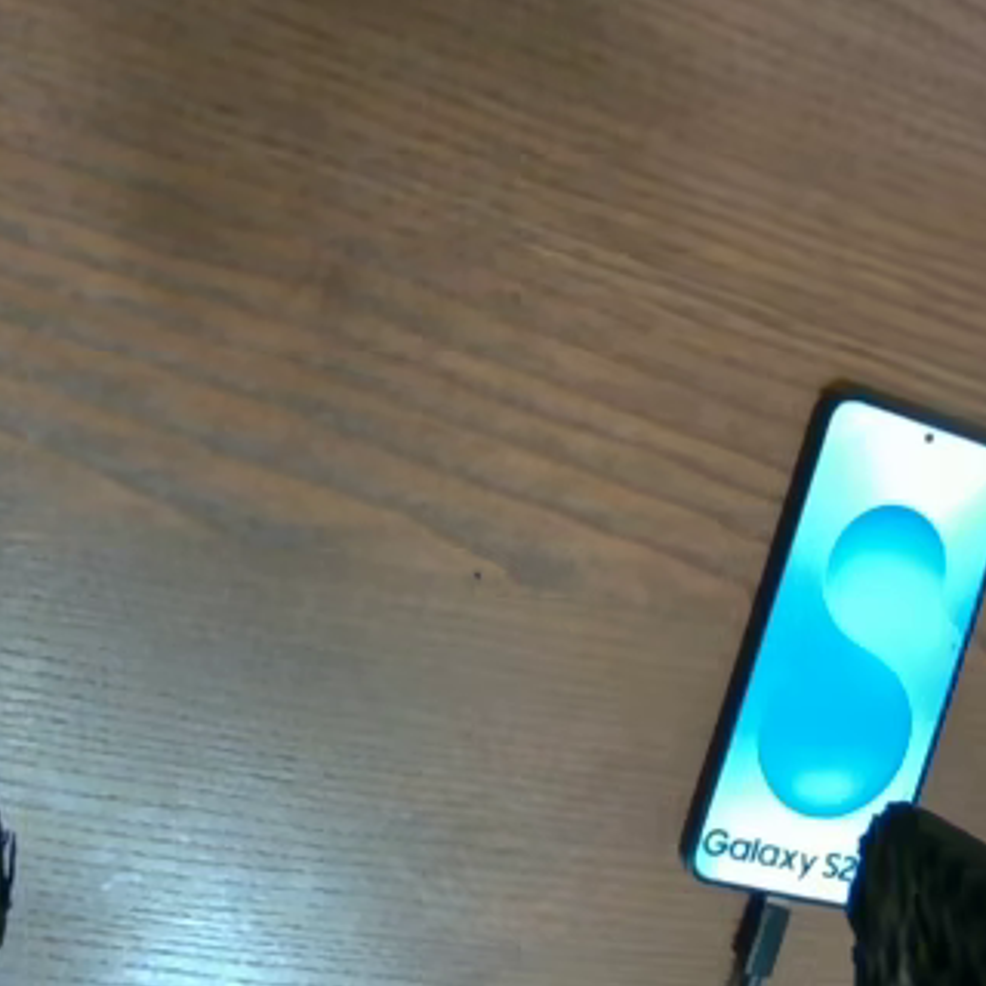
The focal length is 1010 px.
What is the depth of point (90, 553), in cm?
26.1
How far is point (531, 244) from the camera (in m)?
0.28
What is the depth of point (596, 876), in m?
0.31
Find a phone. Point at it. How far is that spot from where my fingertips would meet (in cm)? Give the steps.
Where the fingertips would meet: pixel (418, 868), depth ≈ 9.5 cm
Phone: pixel (904, 479), depth ≈ 31.1 cm
Ahead = object depth − fingertip depth = 31.1 − 9.5 = 21.6 cm
Right of the fingertips ≈ 14.9 cm
Down from the fingertips ≈ -4.4 cm
Distance = √(ahead² + right² + down²) = √(21.6² + 14.9² + (-4.4)²) = 26.6 cm
